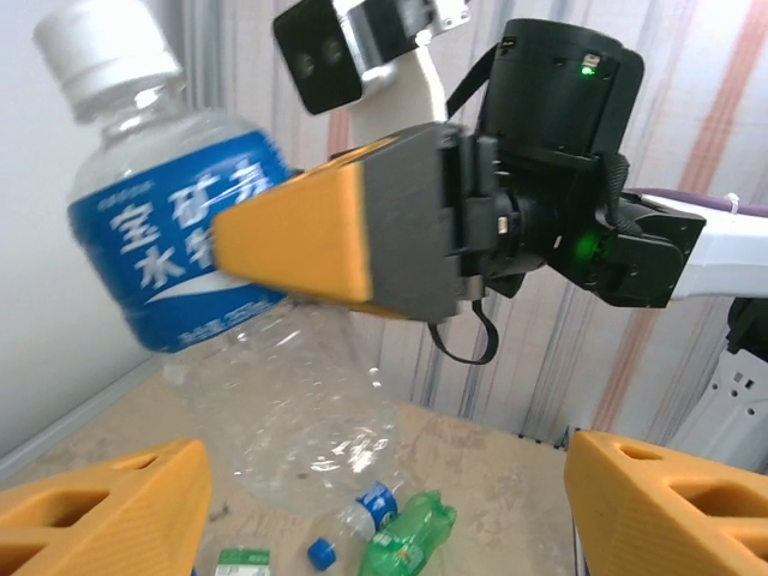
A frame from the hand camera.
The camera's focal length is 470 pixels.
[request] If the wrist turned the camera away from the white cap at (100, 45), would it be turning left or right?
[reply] right
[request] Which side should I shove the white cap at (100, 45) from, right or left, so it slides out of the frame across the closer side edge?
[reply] right
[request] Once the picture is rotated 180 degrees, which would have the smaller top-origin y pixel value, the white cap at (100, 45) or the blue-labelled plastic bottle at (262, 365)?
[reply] the blue-labelled plastic bottle
